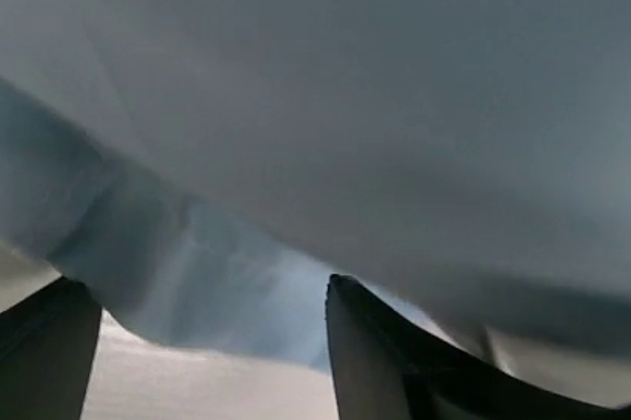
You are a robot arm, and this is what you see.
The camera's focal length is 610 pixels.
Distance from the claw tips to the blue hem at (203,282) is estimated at 2 cm.
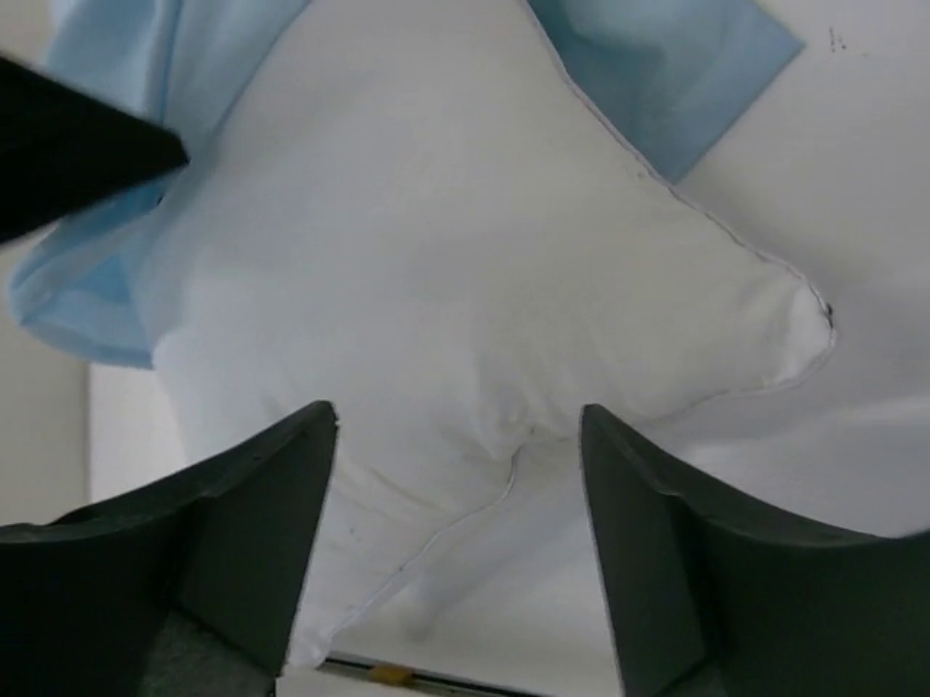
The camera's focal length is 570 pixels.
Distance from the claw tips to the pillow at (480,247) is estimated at 9 cm.
